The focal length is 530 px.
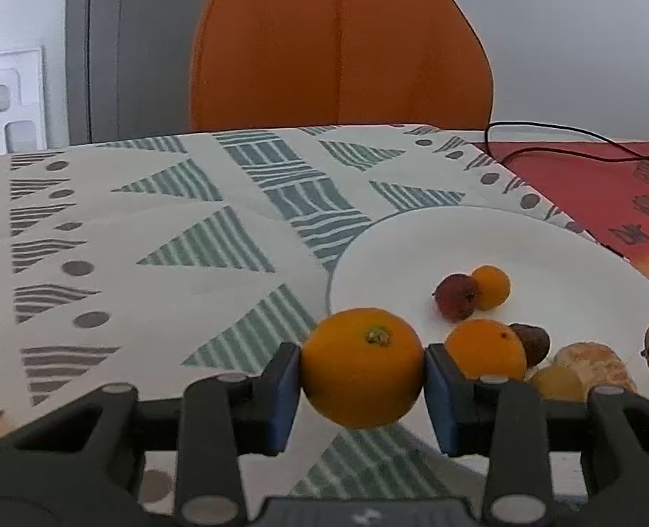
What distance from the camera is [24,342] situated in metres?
0.226

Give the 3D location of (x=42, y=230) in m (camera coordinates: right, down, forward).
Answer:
(-0.180, -0.019, 0.300)

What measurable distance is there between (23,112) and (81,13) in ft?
1.107

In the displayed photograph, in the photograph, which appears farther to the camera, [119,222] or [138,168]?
[138,168]

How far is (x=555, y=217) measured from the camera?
0.376 m

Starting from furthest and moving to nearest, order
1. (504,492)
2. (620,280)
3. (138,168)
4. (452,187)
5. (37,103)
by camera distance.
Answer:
1. (37,103)
2. (452,187)
3. (138,168)
4. (620,280)
5. (504,492)

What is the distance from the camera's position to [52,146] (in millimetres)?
1467

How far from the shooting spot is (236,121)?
0.628 metres

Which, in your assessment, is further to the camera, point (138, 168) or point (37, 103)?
point (37, 103)

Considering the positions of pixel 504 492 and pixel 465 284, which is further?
pixel 465 284

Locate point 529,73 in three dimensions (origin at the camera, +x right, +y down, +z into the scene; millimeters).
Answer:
(425, -396, 988)

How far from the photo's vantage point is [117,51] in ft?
4.576

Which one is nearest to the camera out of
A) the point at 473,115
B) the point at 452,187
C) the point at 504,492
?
the point at 504,492

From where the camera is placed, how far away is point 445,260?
301 millimetres

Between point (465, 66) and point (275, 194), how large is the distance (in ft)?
1.696

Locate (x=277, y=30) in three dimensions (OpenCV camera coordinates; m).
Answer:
(-0.066, -0.308, 0.649)

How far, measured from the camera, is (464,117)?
75.8 centimetres

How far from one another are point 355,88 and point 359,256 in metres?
0.551

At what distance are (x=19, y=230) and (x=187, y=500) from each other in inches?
11.72

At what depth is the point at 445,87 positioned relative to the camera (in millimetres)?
755

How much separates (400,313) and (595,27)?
33.36 inches

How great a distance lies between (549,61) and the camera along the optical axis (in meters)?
0.932

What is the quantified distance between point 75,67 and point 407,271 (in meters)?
1.457
